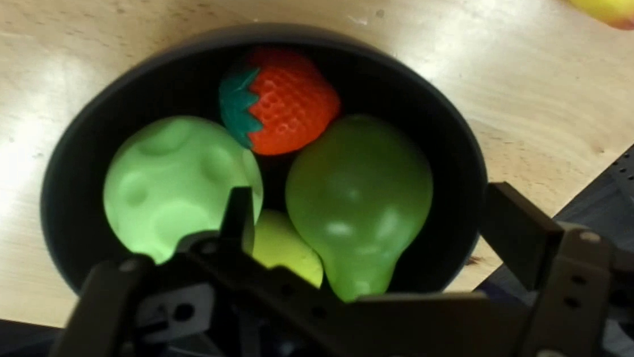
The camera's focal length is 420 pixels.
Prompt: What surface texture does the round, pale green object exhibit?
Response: Rounded dimples, resembling craters

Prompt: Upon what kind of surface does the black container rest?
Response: A light wood-grain surface

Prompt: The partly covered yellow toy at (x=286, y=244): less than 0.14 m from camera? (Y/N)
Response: N

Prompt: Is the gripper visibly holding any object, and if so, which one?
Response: No, it does not appear to hold anything

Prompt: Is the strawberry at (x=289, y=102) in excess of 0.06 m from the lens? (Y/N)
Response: Y

